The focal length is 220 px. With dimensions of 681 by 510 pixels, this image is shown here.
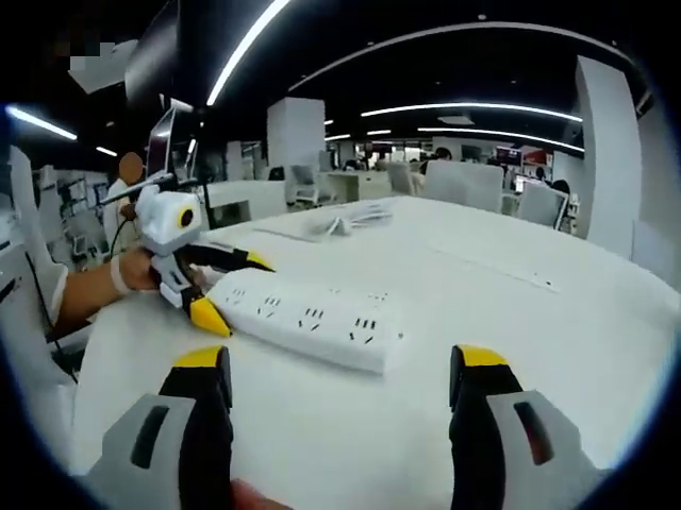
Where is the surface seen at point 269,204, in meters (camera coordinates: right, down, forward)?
(-0.701, -0.491, 2.134)

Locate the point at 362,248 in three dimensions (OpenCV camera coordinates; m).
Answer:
(0.042, -0.010, 0.424)

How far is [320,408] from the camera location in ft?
0.437

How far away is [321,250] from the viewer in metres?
0.418

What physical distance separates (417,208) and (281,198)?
1.702 meters

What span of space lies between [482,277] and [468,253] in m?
0.104

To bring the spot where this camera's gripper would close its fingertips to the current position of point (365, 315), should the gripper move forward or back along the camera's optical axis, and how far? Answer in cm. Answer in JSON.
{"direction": "forward", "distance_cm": 6.0}

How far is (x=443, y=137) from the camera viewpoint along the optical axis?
14.160 feet

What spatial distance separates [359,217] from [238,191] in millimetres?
1780

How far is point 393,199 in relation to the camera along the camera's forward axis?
1021 mm

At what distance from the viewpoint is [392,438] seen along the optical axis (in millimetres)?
107

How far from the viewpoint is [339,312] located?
0.193 meters

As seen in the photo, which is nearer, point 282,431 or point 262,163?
point 282,431

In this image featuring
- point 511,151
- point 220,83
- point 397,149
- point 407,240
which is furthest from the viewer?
point 397,149

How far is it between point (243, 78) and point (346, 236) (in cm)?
444.3

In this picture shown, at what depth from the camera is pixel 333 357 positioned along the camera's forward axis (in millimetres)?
167

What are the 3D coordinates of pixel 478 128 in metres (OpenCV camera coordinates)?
(3.145, -2.865, 3.817)

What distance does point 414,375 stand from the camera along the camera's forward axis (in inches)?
6.17

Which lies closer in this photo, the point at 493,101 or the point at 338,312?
the point at 338,312

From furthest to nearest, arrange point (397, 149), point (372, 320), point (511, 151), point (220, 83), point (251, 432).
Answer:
point (397, 149), point (511, 151), point (220, 83), point (372, 320), point (251, 432)

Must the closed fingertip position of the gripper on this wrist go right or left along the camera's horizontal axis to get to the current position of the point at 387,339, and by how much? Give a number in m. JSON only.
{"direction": "right", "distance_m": 0.027}

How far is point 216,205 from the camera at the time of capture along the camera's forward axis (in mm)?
1804

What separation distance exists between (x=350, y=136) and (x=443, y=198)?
4.861m

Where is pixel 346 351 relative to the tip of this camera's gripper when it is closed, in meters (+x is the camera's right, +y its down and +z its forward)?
(-0.006, 0.021, 0.037)

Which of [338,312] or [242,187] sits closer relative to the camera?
[338,312]

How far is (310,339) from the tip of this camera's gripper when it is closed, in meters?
0.063

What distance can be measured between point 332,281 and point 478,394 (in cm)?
25.4
